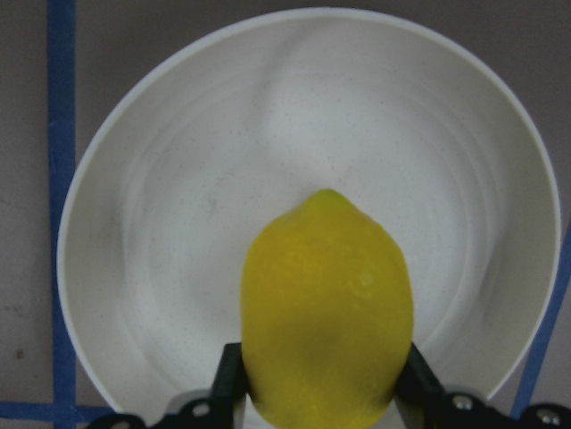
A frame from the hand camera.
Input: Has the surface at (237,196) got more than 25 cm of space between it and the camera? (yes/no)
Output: no
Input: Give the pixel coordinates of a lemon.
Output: (325,304)
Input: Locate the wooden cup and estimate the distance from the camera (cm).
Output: I can't see the wooden cup here.
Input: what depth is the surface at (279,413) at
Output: 13.1 cm
